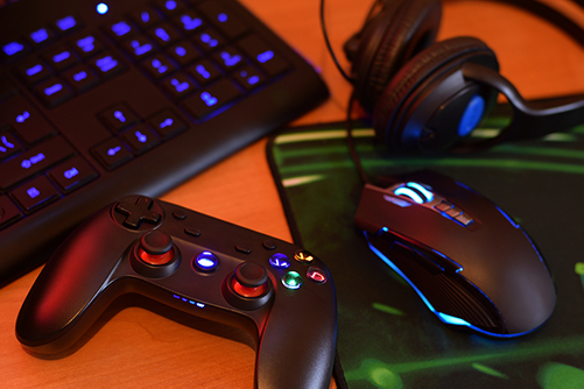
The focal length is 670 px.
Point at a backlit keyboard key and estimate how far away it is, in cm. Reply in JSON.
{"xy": [211, 98], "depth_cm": 40.7}
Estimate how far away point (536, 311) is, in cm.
34.7
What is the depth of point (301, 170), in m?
0.42
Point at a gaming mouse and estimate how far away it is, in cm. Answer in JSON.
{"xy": [457, 253], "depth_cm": 35.0}
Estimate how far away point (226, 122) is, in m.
0.41
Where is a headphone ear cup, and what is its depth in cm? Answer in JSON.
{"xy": [433, 97], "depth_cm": 38.6}
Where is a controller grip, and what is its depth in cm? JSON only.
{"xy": [72, 287], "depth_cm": 32.4}
